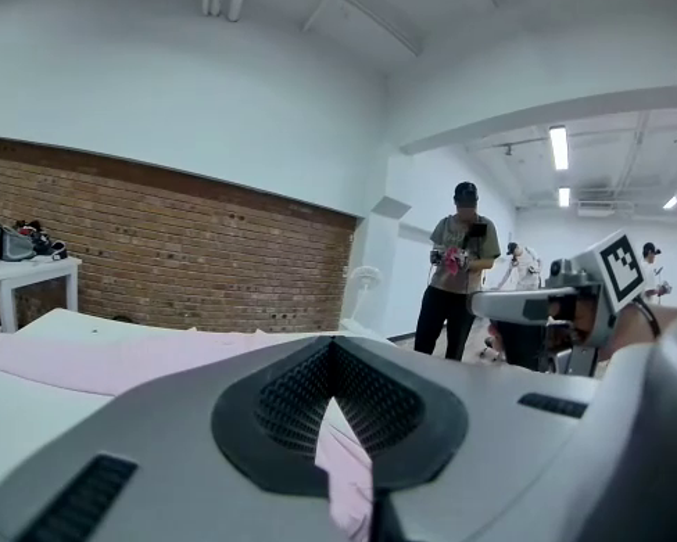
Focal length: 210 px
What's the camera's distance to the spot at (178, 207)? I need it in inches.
Depth: 45.8 in.

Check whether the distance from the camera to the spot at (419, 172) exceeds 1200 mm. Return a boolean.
true

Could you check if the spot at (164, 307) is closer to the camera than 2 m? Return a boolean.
true

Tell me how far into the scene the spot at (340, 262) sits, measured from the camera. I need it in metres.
Around 2.010 m.

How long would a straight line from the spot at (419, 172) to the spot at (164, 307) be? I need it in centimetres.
Straight line: 295.4 cm.

